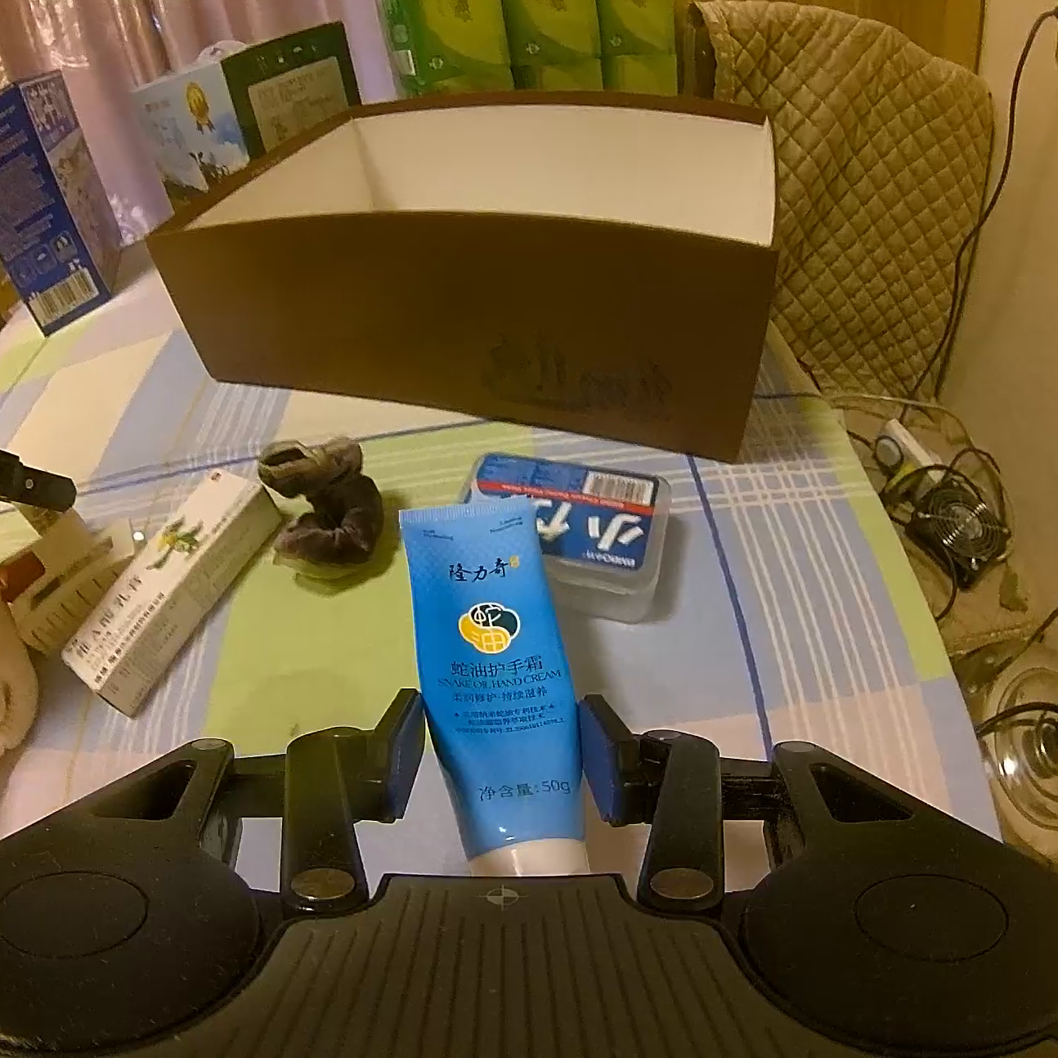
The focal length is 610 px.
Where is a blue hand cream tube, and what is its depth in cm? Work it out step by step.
Position in the image: (494, 634)
Endpoints: (425, 701), (570, 680)
Span in pixels = sqrt((570 - 425)^2 + (701 - 680)^2) = 147 px
True span ≈ 3.2 cm
Distance from the camera = focal length * true span / span in pixels = 610 * 3.2 / 147 = 13.3 cm
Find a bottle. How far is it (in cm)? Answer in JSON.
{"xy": [62, 531], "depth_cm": 28.0}
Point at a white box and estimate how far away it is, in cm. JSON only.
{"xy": [175, 585], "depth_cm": 26.1}
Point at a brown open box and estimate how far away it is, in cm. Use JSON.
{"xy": [469, 321], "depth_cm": 28.4}
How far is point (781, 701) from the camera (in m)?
0.225
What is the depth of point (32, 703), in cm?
25.2
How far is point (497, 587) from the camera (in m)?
0.136
